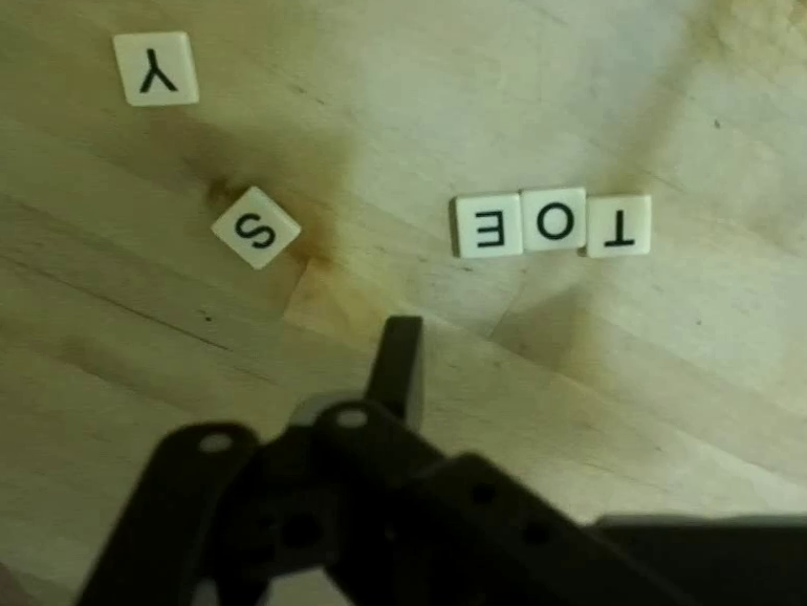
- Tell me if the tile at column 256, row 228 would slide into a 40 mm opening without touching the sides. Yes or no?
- Yes.
